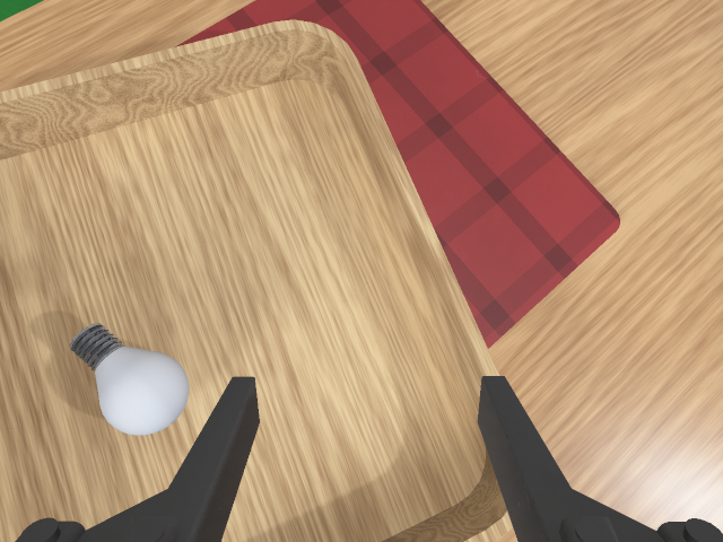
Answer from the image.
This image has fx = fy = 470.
1. Say the depth of the spot at (x=176, y=188). I need it in centimetres. Number only.
25.4
2. Depth order question: does the spot at (x=693, y=45) come after the bulb at (x=132, y=382) going away from the camera? Return a boolean.
True
3. What's the camera's distance to the tray at (x=236, y=272) in centimetres? Number only.
24.6
4. How much distance separates the camera from the spot at (x=691, y=207) in centimetres? Number only.
29.2
5. How far does the camera sit from the spot at (x=630, y=264) in centimetres? Number only.
27.8
6. What distance is the spot at (x=299, y=474) from the camera at in centimetres? Number only.
22.7
7. Depth estimate for the spot at (x=383, y=444), please. I need it in centimetres. Number only.
23.5
8. I want to know how far the spot at (x=542, y=254) is from the camera. I need it in centimetres. Number only.
27.1
